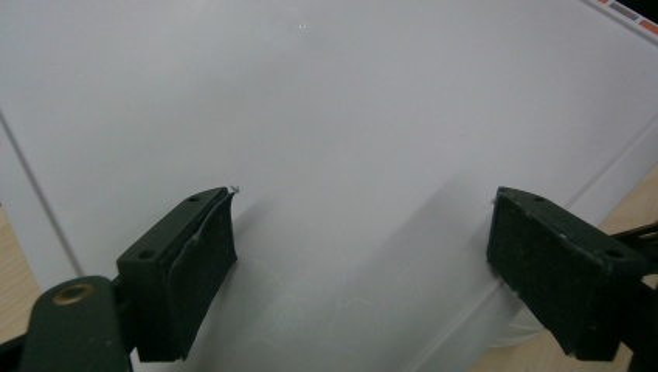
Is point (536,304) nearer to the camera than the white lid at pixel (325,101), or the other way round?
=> point (536,304)
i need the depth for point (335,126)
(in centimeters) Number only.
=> 14.5
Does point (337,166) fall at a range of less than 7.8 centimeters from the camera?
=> Nope.
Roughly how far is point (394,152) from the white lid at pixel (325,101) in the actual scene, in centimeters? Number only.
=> 4.0
